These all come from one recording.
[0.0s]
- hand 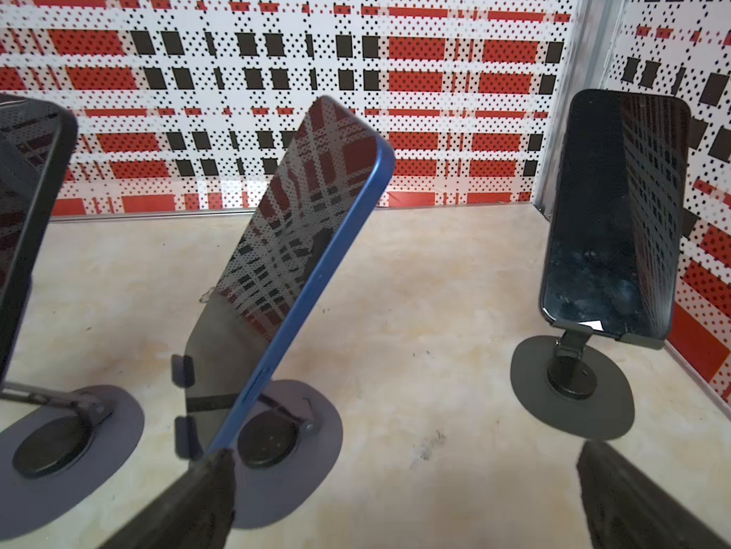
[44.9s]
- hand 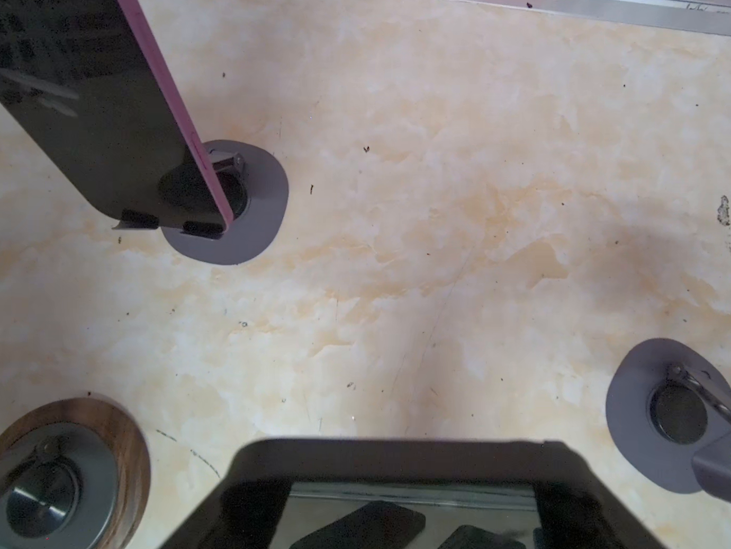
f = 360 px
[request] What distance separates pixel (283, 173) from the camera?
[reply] 25.8 cm
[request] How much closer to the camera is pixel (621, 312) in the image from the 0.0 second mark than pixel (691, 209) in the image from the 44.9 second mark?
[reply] 4.5 cm
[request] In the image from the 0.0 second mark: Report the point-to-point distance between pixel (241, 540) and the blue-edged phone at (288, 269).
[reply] 13.9 cm
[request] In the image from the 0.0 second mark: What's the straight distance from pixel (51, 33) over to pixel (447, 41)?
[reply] 42.7 cm
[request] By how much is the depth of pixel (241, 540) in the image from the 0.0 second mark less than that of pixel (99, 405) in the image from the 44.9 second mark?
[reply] 4.5 cm
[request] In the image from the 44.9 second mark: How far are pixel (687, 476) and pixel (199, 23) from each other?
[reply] 44.9 cm
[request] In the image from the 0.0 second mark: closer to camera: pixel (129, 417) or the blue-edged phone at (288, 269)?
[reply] the blue-edged phone at (288, 269)
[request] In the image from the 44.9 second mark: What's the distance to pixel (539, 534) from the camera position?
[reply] 6.7 cm
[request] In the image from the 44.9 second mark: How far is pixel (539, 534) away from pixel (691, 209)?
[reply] 27.6 cm
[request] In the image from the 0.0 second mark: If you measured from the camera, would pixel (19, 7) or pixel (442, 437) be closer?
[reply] pixel (442, 437)
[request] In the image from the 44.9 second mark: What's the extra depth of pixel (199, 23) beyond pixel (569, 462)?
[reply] 21.9 cm
